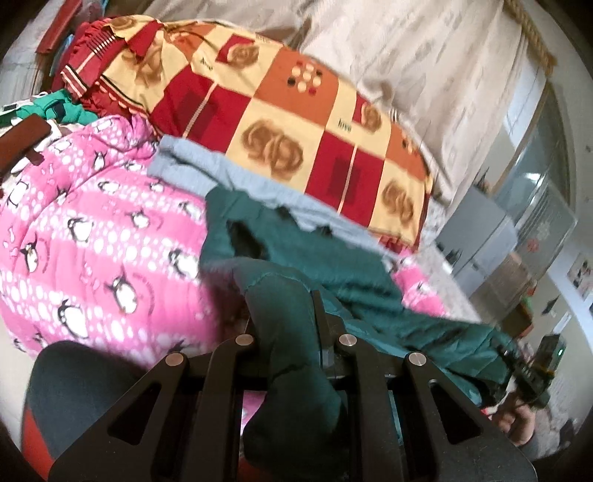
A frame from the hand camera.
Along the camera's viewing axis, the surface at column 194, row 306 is 26.4 cm out.
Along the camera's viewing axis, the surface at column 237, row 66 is 53.8 cm out.
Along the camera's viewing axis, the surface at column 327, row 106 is 66.3 cm out.
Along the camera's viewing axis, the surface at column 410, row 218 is 81.6 cm out.
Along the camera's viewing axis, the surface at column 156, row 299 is 23.7 cm out.
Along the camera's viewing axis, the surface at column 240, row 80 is 55.7 cm out.
